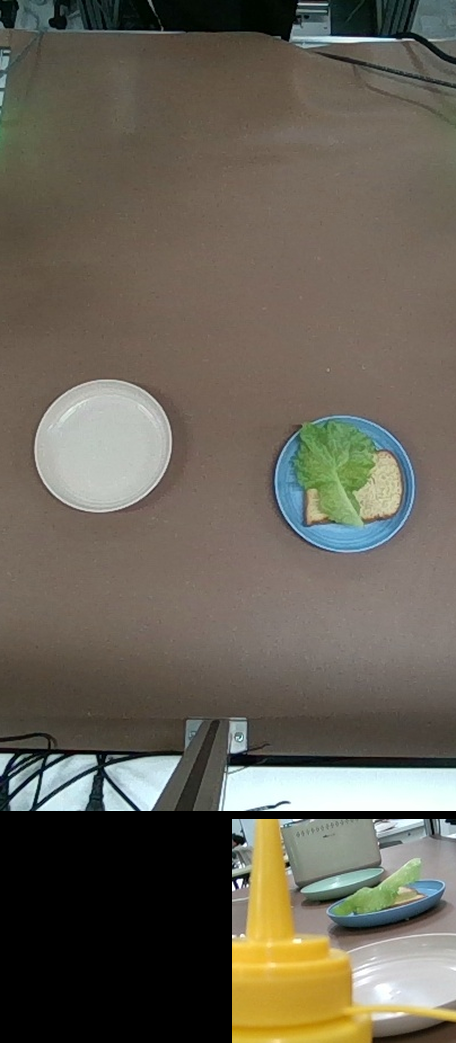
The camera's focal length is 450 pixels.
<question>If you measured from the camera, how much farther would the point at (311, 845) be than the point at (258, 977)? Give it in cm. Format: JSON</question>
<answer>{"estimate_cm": 112.6}</answer>
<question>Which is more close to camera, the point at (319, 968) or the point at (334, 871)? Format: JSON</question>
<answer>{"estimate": "point at (319, 968)"}</answer>
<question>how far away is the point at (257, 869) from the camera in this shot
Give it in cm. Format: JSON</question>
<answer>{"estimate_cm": 10.1}</answer>
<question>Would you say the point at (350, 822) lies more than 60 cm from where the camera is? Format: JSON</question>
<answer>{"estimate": true}</answer>
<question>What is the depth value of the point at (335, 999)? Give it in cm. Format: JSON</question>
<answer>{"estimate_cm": 9.3}</answer>
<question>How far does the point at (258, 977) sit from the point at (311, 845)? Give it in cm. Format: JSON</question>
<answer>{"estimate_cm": 115.2}</answer>
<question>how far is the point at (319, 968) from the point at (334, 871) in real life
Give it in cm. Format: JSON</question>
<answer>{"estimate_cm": 115.6}</answer>
